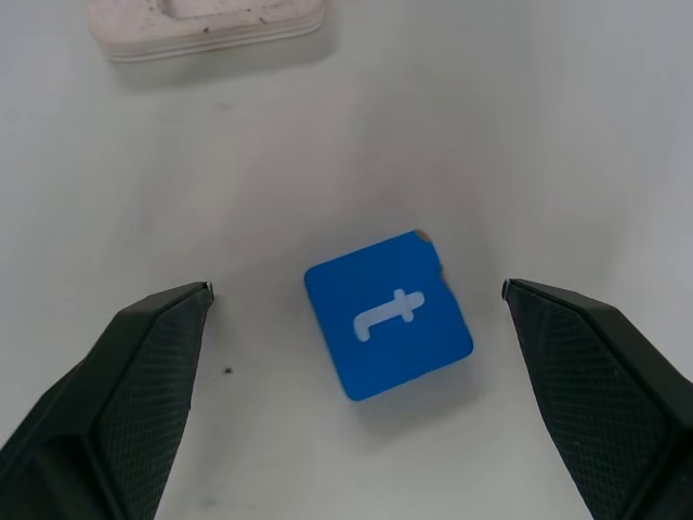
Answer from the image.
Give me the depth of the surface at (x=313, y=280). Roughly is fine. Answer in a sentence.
The camera's distance to the surface at (x=313, y=280) comes out to 96 mm.
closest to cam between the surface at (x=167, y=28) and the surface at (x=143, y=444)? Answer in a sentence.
In this photo, of the surface at (x=167, y=28) and the surface at (x=143, y=444), the one closer to the camera is the surface at (x=143, y=444).
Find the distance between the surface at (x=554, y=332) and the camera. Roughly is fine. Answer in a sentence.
The depth of the surface at (x=554, y=332) is 80 mm.
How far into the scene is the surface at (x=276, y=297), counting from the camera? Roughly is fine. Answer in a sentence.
The distance from the camera to the surface at (x=276, y=297) is 104 mm.
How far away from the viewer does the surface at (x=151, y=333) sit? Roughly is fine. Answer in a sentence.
The camera's distance to the surface at (x=151, y=333) comes out to 70 mm.
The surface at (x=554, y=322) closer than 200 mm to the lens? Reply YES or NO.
YES.
